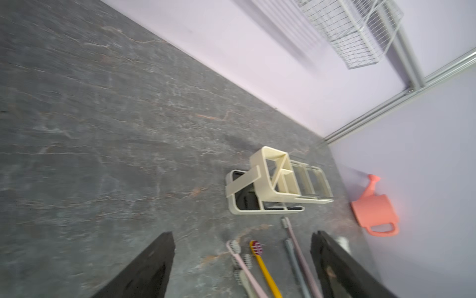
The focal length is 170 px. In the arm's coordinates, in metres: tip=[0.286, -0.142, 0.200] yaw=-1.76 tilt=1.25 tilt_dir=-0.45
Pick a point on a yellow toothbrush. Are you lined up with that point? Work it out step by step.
Yellow toothbrush: at (255, 246)
Spot straight below the gripper: (149, 270)
Error right in the image ≈ 0.164 m
Error up in the image ≈ 0.040 m
Image right, in the arm's axes = (cos(yaw), sin(yaw)) = (cos(-1.76), sin(-1.76)) = (-0.188, -0.982)
Image up, in the arm's axes = (-sin(yaw), cos(yaw)) = (0.982, -0.188)
Move = error right × image right + error up × image up = 0.164 × (-0.188, -0.982) + 0.040 × (0.982, -0.188) = (0.008, -0.169) m
Target = tip + move = (0.286, -0.142) + (0.008, -0.169) = (0.294, -0.311) m
Distance to move = √(0.008² + (-0.169)²) = 0.169 m
Lined up (within 0.02 m)? 0.169 ≥ 0.02, so no
